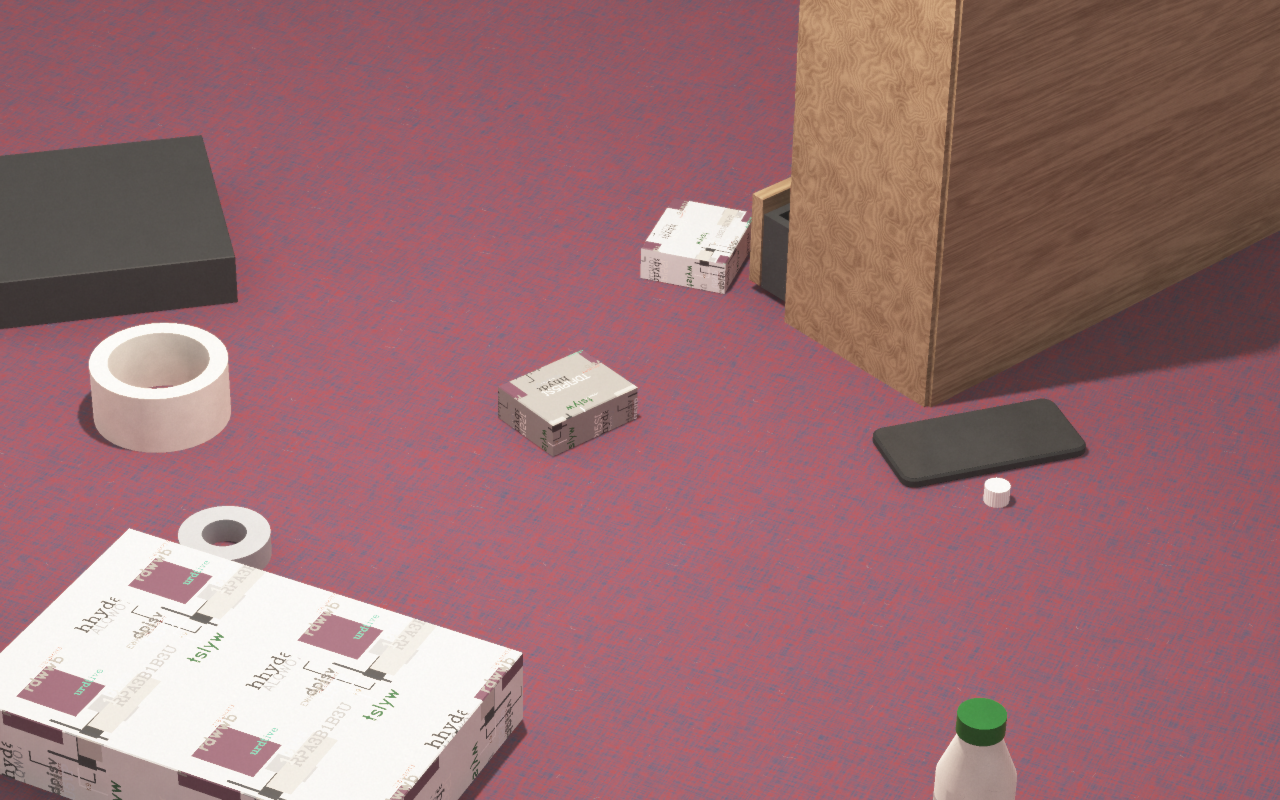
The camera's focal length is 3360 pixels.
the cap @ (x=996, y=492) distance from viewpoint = 8.0ft
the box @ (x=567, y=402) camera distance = 8.2ft
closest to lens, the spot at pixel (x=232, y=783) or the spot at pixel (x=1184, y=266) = The spot at pixel (x=232, y=783)
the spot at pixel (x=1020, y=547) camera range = 7.9ft
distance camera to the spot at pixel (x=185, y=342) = 8.3ft
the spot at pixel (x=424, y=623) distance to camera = 7.3ft
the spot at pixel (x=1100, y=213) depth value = 8.5ft
